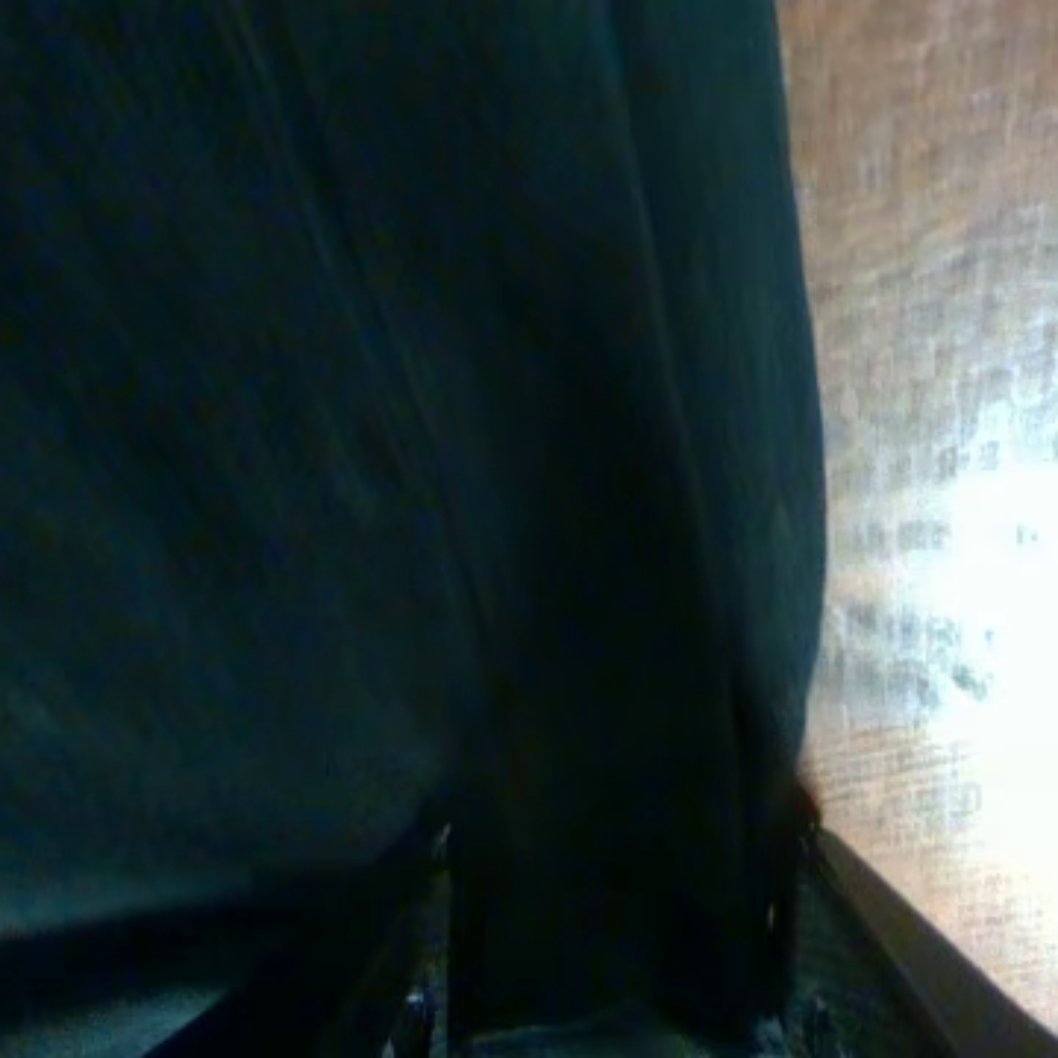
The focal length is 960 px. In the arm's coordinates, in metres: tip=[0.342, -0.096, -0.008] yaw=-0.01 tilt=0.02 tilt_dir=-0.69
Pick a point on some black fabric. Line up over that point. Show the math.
Black fabric: pixel (260, 480)
Spot straight below the gripper: (618, 865)
Offset right in the image: about -0.030 m
Offset up in the image: about 0.042 m
Image right, in the arm's axes = (cos(yaw), sin(yaw)) = (cos(-0.01), sin(-0.01)) = (1.000, -0.010)
Image up, in the arm's axes = (-sin(yaw), cos(yaw)) = (0.010, 1.000)
Move = offset right * image right + offset up * image up = -0.030 * (1.000, -0.010) + 0.042 * (0.010, 1.000) = (-0.030, 0.042) m
Target = tip + move = (0.342, -0.096) + (-0.030, 0.042) = (0.312, -0.054) m
Distance to move = sqrt((-0.030)^2 + 0.042^2) = 0.052 m
Lined up already (within 0.02 m)? 0.052 >= 0.02, so no
